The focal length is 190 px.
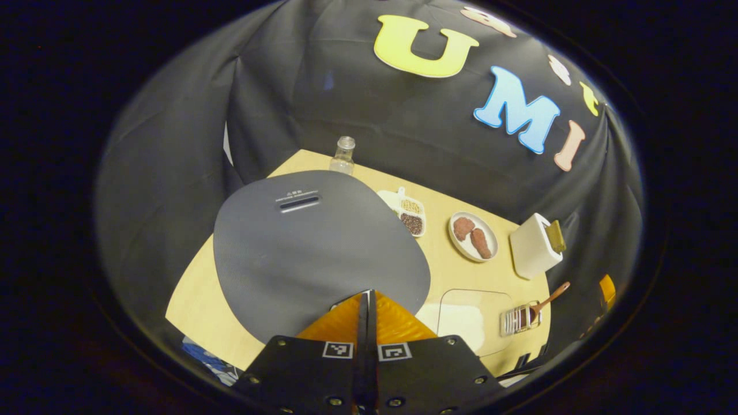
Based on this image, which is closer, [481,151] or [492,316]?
[492,316]

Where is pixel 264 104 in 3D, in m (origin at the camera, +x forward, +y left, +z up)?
(0.517, 0.414, 0.481)

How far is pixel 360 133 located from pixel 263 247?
592 mm

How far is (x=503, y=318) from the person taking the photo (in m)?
0.317

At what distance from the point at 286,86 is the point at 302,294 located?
29.12 inches

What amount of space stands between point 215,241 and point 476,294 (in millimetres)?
555

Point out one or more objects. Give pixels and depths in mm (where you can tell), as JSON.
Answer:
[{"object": "dark grey rice cooker", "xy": [317, 242], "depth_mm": 184}, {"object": "spoon", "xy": [537, 309]}]

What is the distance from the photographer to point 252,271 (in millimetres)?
143

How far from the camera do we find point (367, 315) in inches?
4.11

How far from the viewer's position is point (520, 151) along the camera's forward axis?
0.526m

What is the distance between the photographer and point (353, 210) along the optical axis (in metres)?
0.223

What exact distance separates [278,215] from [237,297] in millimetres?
114

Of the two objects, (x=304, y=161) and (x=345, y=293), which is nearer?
(x=345, y=293)

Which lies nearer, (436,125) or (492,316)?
(492,316)

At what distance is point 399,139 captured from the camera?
0.616 m

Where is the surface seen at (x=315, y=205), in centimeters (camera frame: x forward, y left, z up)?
(21.6, 6.6, 0.9)

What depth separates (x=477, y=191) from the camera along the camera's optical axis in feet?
2.348

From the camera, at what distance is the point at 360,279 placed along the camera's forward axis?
0.165 metres
